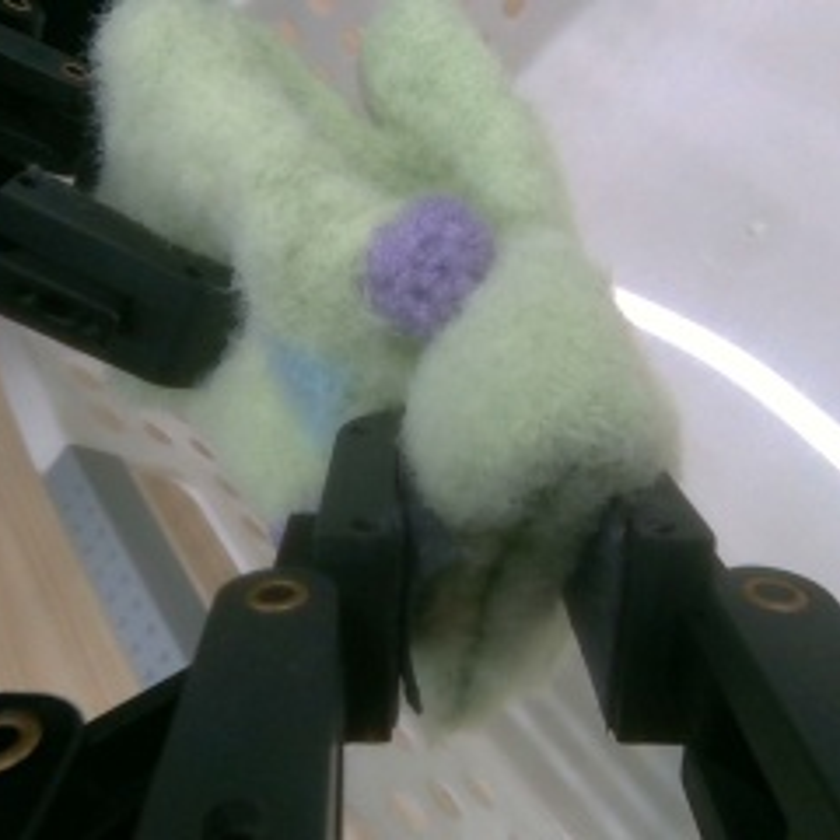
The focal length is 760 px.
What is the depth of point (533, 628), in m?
0.089
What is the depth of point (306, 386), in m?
0.094
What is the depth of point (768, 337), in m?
0.183
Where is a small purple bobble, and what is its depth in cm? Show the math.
Location: (432, 250)
Opposite edges: (383, 317), (465, 208)
Apparent size = sqrt((465 - 383)^2 + (317 - 208)^2) = 136 px
Physical size: about 1.6 cm
Distance from the camera = focal length * physical size / apparent size = 760 * 1.6 / 136 = 8.9 cm
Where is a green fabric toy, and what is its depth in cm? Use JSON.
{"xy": [386, 218], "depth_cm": 8.7}
